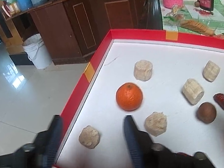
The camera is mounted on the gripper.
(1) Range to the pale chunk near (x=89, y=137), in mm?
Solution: That's 151mm.
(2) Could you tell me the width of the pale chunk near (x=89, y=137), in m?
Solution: It measures about 0.022m.
